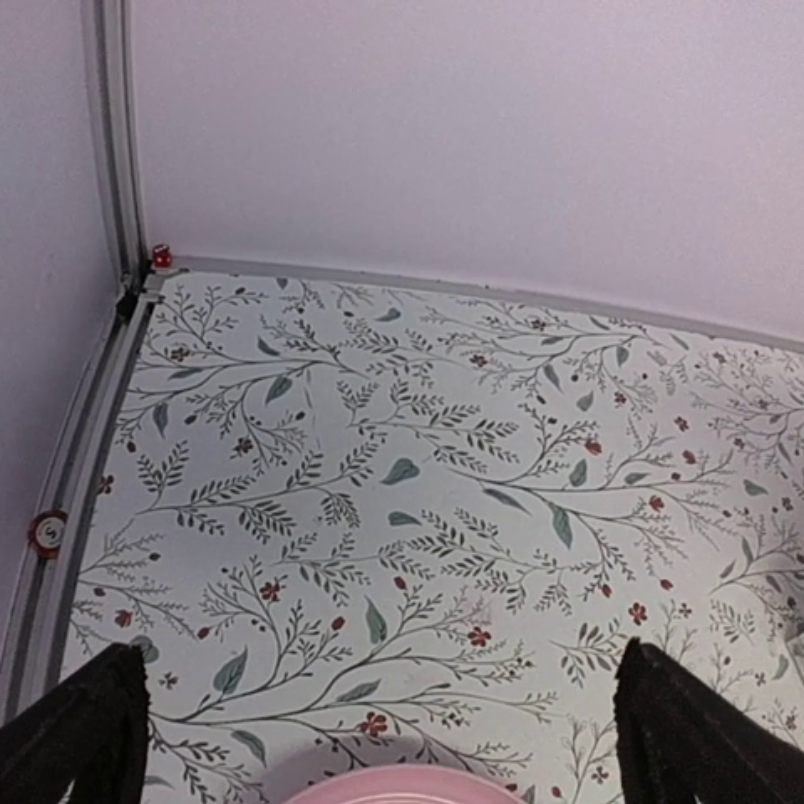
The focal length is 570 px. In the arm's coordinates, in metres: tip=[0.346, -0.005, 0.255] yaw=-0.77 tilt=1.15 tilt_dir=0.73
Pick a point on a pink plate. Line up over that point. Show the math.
Pink plate: at (397, 783)
Going straight down, the gripper lands at: (309, 760)
Gap right in the picture ~ 0.047 m
Gap up in the picture ~ -0.013 m
Picture right, in the arm's axes = (cos(yaw), sin(yaw)) = (cos(-0.77), sin(-0.77)) = (0.718, -0.696)
Picture up, in the arm's axes = (-sin(yaw), cos(yaw)) = (0.696, 0.718)
Move = gap right * picture right + gap up * picture up = 0.047 * (0.718, -0.696) + (-0.013) * (0.696, 0.718) = (0.025, -0.042) m
Target = tip + move = (0.346, -0.005) + (0.025, -0.042) = (0.371, -0.047) m
Length of the move = sqrt(0.025**2 + (-0.042)**2) = 0.049 m
Lined up before the move (within 0.02 m)? 0.049 >= 0.02, so no
